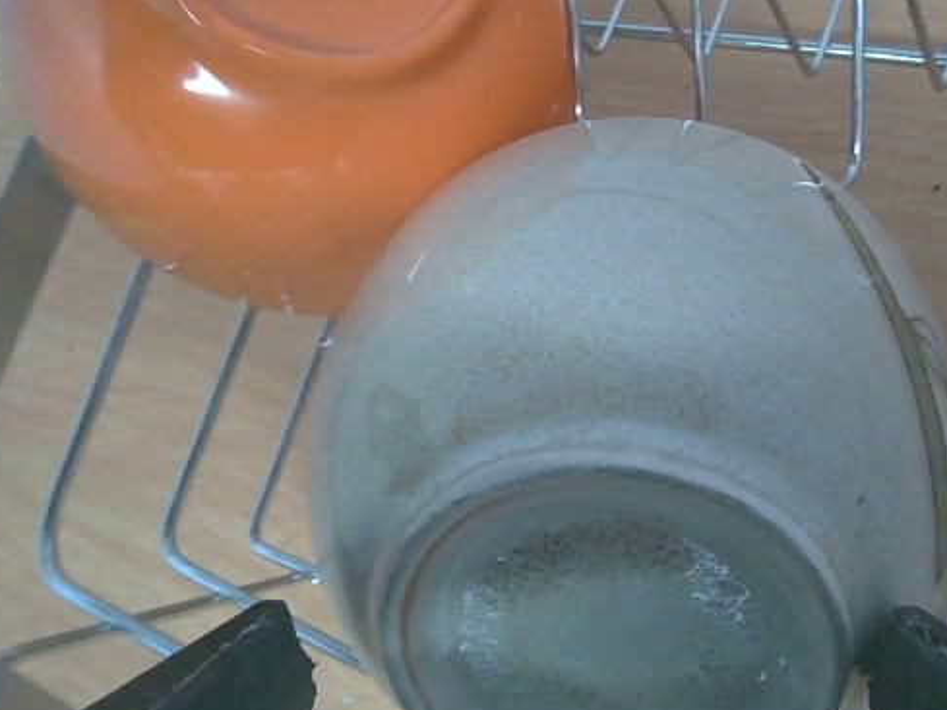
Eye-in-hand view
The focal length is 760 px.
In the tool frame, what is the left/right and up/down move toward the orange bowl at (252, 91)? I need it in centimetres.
left 5.5 centimetres, up 6.0 centimetres
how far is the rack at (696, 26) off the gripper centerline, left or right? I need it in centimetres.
right 3.2 centimetres
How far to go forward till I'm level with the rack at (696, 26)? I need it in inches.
around 7.4 inches
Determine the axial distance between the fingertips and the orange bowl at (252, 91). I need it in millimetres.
around 58 millimetres
